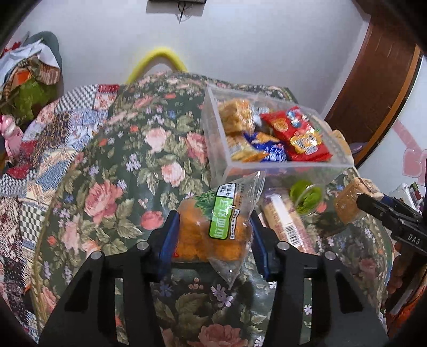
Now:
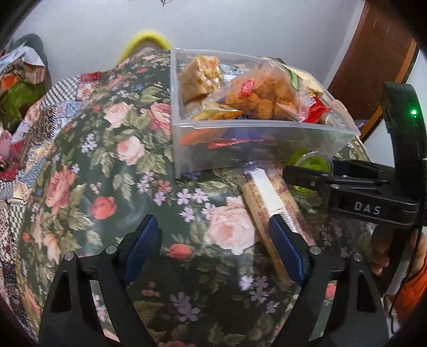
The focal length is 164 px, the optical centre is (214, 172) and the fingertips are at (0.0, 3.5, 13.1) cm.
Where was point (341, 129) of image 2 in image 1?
[338, 164]
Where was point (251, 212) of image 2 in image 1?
[269, 225]
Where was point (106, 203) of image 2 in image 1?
[154, 216]
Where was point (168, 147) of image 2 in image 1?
[204, 173]
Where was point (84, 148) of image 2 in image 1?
[129, 166]
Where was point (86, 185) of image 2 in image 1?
[134, 200]
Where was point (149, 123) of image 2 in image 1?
[187, 151]
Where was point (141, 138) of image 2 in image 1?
[182, 164]
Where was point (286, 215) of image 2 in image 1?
[293, 228]
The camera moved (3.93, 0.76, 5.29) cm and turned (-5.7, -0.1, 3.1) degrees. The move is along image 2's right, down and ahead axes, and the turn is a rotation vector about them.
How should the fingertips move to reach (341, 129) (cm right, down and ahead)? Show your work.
Same point in image 1: (338, 164)
Lens distortion: too large to triangulate
Depth by eye ≈ 14.9 cm
Right of the camera ≈ 15.5 cm
Down from the camera ≈ -5.2 cm
From the fingertips = (right, down, depth) − fingertips = (15.5, -5.2, 14.9) − (0.0, 3.5, 13.1) = (15.5, -8.7, 1.8) cm
Is that point where the fingertips would close? no
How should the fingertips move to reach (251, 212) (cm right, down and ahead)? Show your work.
Same point in image 1: (269, 225)
Lens distortion: too large to triangulate
Depth by eye ≈ 14.3 cm
Right of the camera ≈ 3.4 cm
Down from the camera ≈ 3.7 cm
From the fingertips = (right, down, depth) − fingertips = (3.4, 3.7, 14.3) − (0.0, 3.5, 13.1) = (3.4, 0.2, 1.2) cm
Is that point where the fingertips would close? maybe
